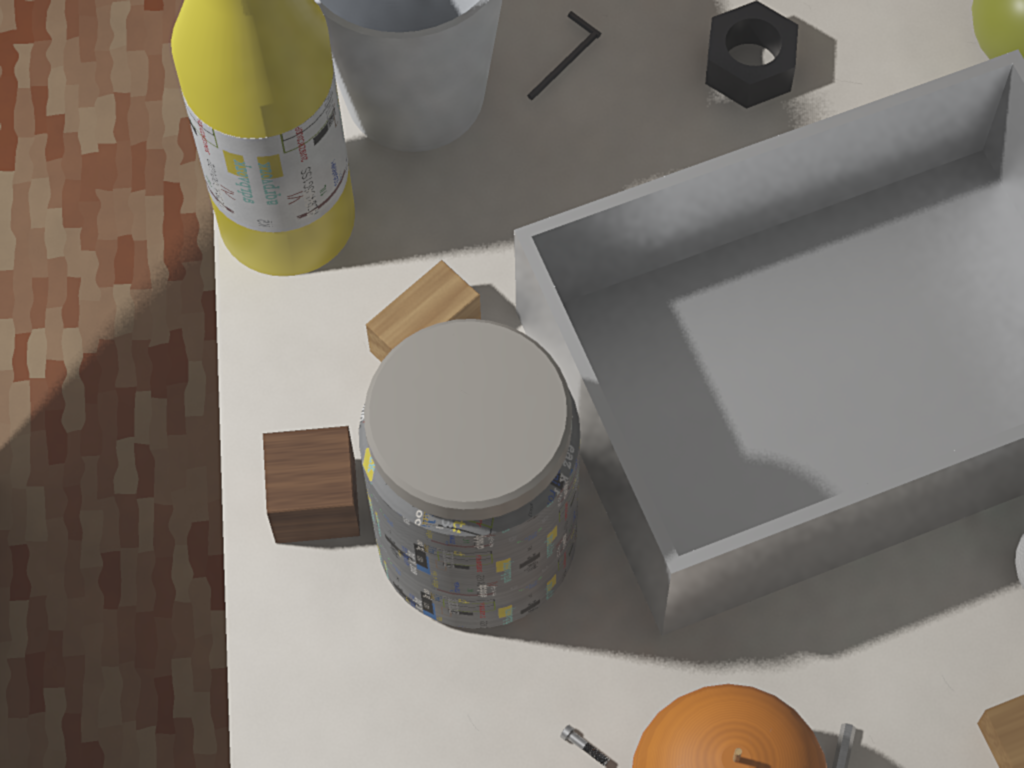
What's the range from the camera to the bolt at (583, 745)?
89 cm
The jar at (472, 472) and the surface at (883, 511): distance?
18 cm
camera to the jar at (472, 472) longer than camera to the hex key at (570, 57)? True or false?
False
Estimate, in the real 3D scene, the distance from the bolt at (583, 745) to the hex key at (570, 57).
32 cm
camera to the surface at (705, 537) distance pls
93 cm
